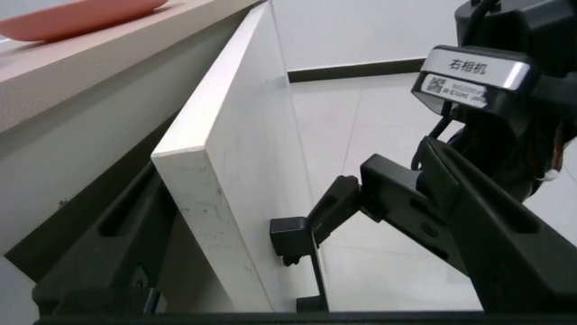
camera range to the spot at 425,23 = 1.3 m.
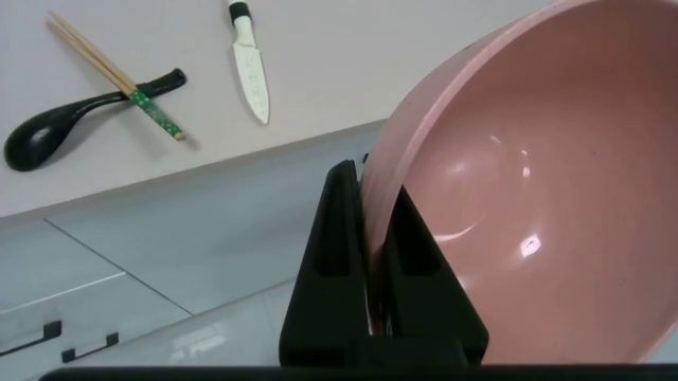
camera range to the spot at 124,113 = 0.3 m.
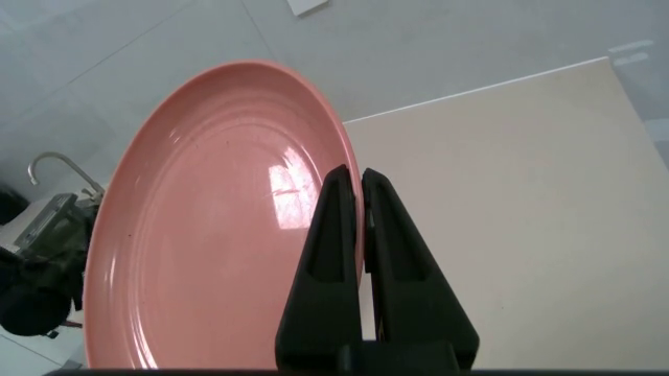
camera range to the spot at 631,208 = 0.4 m.
